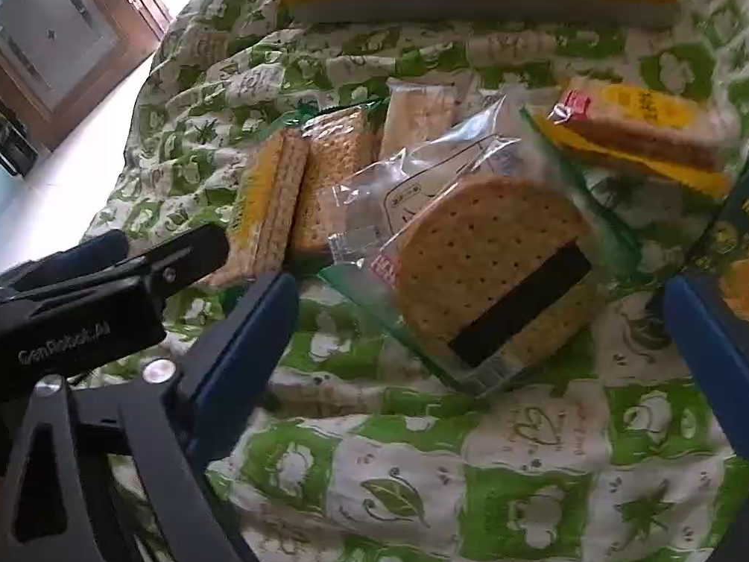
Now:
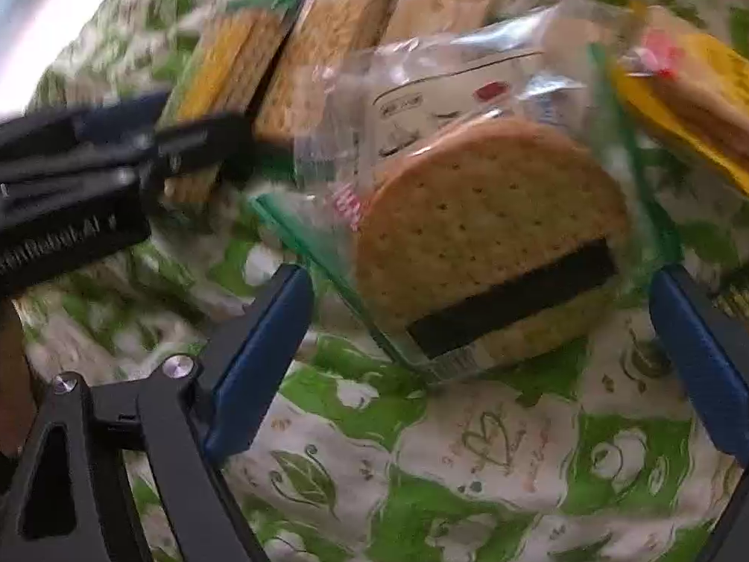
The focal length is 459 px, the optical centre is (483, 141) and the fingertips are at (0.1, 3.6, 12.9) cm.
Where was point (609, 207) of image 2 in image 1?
[568, 218]
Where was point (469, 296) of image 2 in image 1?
[487, 309]
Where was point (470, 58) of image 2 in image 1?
[447, 150]
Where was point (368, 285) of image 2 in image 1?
[411, 318]
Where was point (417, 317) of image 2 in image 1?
[454, 334]
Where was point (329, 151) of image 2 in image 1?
[359, 245]
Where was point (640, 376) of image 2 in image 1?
[646, 351]
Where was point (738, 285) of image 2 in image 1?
[698, 254]
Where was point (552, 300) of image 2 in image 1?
[549, 299]
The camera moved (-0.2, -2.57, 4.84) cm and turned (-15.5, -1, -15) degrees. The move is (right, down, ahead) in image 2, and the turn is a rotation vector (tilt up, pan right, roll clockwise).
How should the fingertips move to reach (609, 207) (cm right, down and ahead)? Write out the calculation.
Match in image 1: (568, 218)
Lens distortion: small
Corrected for the turn = (568, 218) rotated by (15.5, 1, 15) degrees = (568, 115)
Disparity in y = 115 - 207 = -92 px
Pixels from centre = 115 - 141 = -26 px
Depth = (focal length · move down - pixels from centre · move ahead) / disparity = (459 · (-2.57) - (-26) · 4.84) / (-92) = (-1179.63 - (-125.84)) / (-92) = -1053.79 / (-92) = 11.5 cm
Right of the camera = (x - centre x) · depth / focal length = (609 - 483) · 11.5 / 459 = 3.2 cm
Down from the camera = (y - centre y) · depth / focal length = (207 - 141) · 11.5 / 459 = 1.7 cm
Offset = (right, down, depth) - fingertips = (3.2, 1.7, 11.5) - (0.1, 3.6, 12.9) = (3.1, -1.9, -1.4) cm
Between the fingers? no
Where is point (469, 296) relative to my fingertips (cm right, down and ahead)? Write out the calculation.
Match in image 1: (487, 309)
Lens distortion: small
Corrected for the turn = (487, 309) rotated by (15.5, 1, 15) degrees = (469, 176)
Disparity in y = 176 - 296 = -120 px
Pixels from centre = 176 - 141 = 35 px
Depth = (focal length · move down - pixels from centre · move ahead) / disparity = (459 · (-2.57) - 35 · 4.84) / (-120) = (-1179.63 - 169.4) / (-120) = -1349.03 / (-120) = 11.2 cm
Right of the camera = (x - centre x) · depth / focal length = (469 - 483) · 11.2 / 459 = -0.3 cm
Down from the camera = (y - centre y) · depth / focal length = (296 - 141) · 11.2 / 459 = 3.8 cm
Offset = (right, down, depth) - fingertips = (-0.3, 3.8, 11.2) - (0.1, 3.6, 12.9) = (-0.4, 0.2, -1.7) cm
Between the fingers? yes
